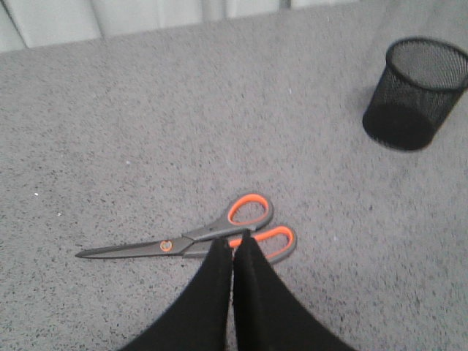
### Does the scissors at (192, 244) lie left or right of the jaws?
Left

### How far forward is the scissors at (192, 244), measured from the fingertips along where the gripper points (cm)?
18.7 cm

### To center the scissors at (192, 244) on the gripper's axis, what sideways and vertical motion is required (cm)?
Left by 3.6 cm, then down by 11.7 cm

